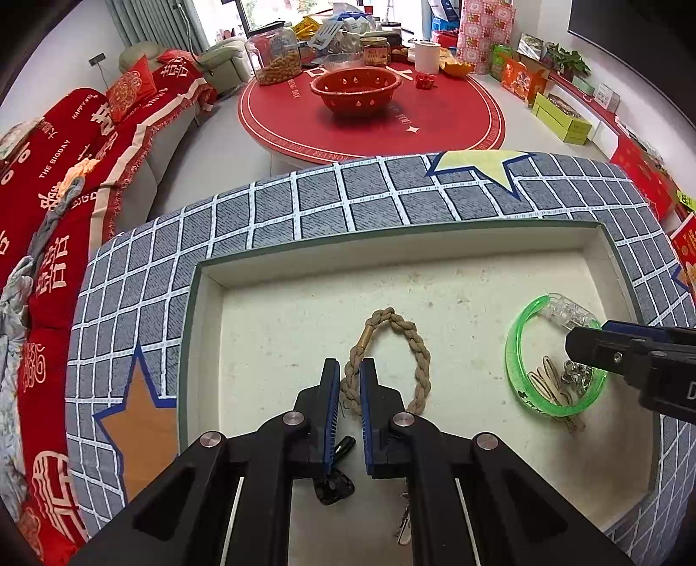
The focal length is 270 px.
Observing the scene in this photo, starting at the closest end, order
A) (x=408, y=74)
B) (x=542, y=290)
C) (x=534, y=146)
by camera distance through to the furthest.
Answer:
1. (x=542, y=290)
2. (x=408, y=74)
3. (x=534, y=146)

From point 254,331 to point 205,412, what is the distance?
5.9 cm

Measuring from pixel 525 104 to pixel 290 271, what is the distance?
209.3 cm

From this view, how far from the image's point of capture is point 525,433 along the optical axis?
0.115m

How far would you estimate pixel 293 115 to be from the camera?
486 mm

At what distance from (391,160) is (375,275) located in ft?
0.390

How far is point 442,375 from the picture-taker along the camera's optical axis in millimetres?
135

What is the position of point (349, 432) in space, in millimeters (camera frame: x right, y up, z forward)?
(-1, -71, 129)

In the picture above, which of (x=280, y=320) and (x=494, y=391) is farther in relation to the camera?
(x=280, y=320)

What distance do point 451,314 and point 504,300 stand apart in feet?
0.125

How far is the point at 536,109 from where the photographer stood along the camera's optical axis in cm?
108.8

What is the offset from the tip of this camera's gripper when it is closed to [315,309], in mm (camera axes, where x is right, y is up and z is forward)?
(-21, 28, 29)

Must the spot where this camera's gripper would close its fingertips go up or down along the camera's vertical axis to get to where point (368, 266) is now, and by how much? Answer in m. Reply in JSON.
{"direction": "up", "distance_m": 0.054}

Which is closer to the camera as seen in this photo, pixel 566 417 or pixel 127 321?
pixel 566 417

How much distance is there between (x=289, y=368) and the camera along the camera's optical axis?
5.79 inches

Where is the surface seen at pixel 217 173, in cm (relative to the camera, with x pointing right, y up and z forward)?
(-67.0, 62.7, 112.4)

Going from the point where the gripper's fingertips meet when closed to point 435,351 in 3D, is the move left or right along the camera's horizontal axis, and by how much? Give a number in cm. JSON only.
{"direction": "right", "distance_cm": 4.7}

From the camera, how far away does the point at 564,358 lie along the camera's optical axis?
0.421 ft

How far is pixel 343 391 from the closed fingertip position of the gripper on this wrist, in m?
0.016

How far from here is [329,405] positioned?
0.287 ft

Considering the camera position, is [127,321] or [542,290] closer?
[542,290]

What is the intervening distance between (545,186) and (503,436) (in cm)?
21.9

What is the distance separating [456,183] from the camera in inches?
7.80

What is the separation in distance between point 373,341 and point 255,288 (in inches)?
3.30

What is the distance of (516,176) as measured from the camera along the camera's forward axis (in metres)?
0.195

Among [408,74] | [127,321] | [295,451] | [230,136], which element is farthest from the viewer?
[230,136]

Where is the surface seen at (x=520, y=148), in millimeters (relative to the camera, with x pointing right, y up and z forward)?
(855, 753, 1000)
